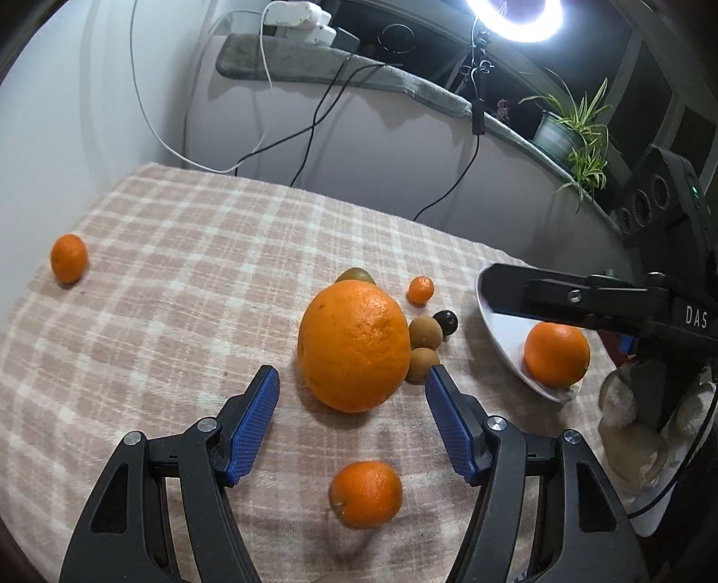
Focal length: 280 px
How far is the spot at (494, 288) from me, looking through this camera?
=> The spot at (494, 288) sits about 9.9 cm away.
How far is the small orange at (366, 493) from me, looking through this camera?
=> The small orange at (366, 493) sits about 10.5 cm away.
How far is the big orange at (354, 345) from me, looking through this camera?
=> The big orange at (354, 345) sits about 12.3 cm away.
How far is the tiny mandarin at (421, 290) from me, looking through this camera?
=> The tiny mandarin at (421, 290) sits about 24.5 cm away.
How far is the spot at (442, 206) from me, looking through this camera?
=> The spot at (442, 206) sits about 52.1 cm away.
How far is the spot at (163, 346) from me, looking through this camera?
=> The spot at (163, 346) sits about 14.4 cm away.
